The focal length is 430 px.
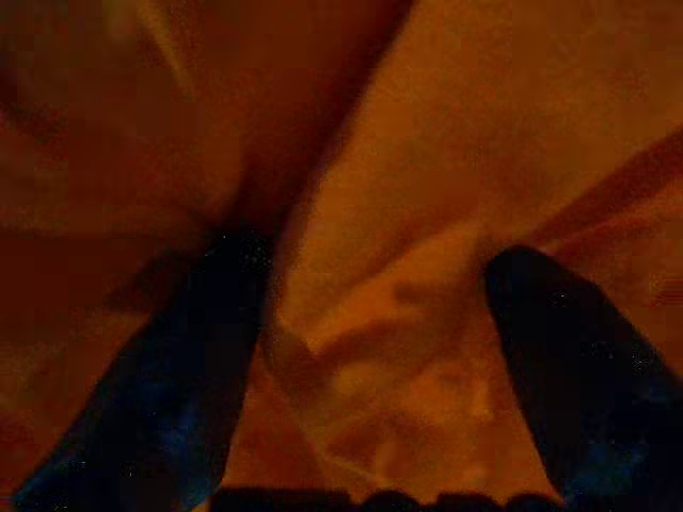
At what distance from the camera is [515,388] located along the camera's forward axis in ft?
0.27

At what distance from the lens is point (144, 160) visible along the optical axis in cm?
7.2

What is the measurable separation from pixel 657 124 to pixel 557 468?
0.199 ft

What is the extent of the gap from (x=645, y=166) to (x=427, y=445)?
0.08 meters

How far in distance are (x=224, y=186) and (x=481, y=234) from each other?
0.167ft

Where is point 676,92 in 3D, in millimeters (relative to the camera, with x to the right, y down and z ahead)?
(55, -26, 70)

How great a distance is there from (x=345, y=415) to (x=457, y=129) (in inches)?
2.64

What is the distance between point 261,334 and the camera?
87 millimetres

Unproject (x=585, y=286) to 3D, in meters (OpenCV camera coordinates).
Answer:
(0.043, 0.006, 0.075)

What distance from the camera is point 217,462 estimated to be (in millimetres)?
67

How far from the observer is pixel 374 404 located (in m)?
0.10

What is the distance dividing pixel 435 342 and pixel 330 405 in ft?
0.09

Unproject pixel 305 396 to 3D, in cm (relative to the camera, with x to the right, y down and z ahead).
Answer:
(-0.8, 3.2, 9.5)

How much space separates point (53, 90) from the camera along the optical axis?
64 mm

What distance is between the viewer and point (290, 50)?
0.209 feet

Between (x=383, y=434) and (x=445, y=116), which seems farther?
(x=383, y=434)

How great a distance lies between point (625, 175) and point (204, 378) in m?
0.09

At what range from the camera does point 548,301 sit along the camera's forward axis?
0.07m

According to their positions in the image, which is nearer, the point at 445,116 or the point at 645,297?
the point at 445,116

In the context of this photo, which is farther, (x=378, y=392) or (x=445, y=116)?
(x=378, y=392)

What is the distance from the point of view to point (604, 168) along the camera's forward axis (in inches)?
3.14
